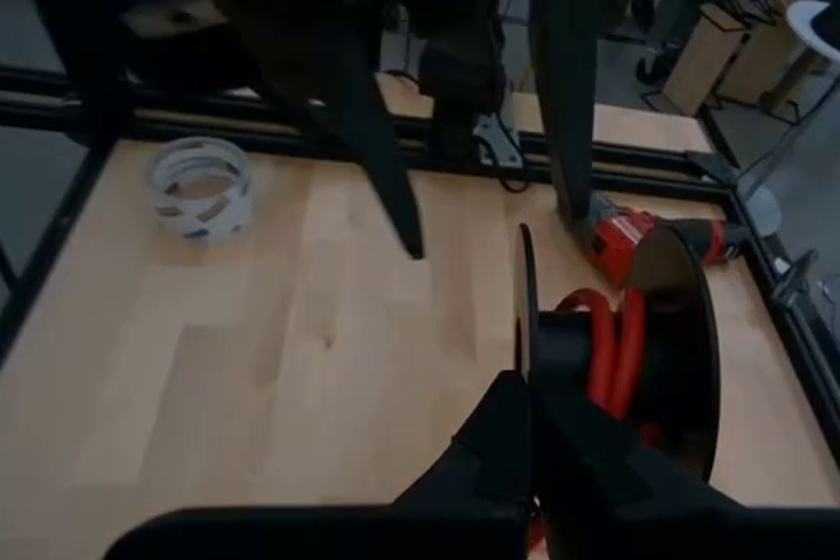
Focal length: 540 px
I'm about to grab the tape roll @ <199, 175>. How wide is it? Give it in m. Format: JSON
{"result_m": 0.090}
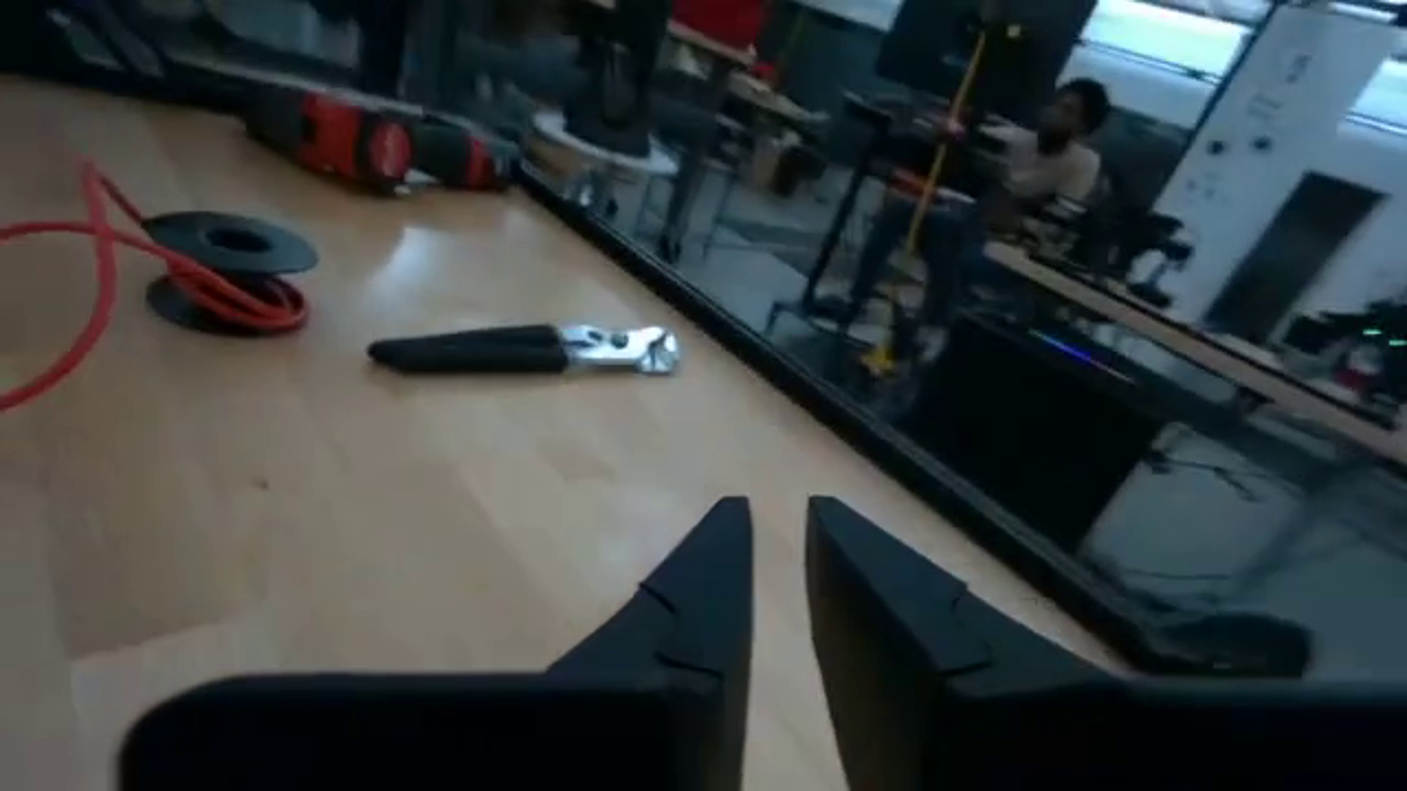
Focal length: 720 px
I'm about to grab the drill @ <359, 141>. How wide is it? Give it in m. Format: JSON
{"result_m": 0.058}
